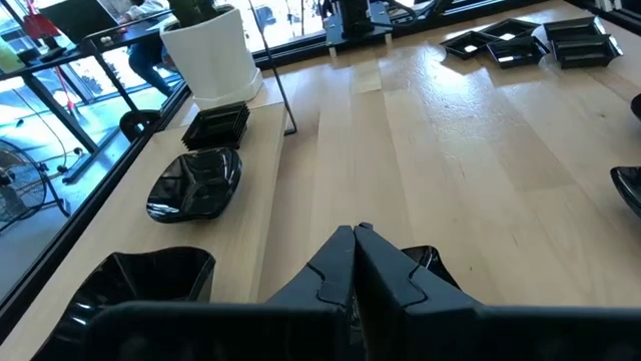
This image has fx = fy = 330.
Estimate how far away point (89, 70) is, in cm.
314.1
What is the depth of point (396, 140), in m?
0.384
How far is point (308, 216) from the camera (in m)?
0.328
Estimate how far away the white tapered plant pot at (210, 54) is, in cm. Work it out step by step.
Actual span ≈ 11.7 cm
Edges: (181, 72), (248, 49)
Span in pixels = √((248 − 181)² + (72 − 49)²) = 71 px
Depth = focal length × actual span / span in pixels = 330 × 11.7 / 71 = 54.4 cm
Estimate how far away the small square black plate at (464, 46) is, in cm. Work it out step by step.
Actual span ≈ 6.7 cm
Edges: (450, 52), (491, 35)
Span in pixels = √((491 − 450)² + (52 − 35)²) = 44 px
Depth = focal length × actual span / span in pixels = 330 × 6.7 / 44 = 50.2 cm
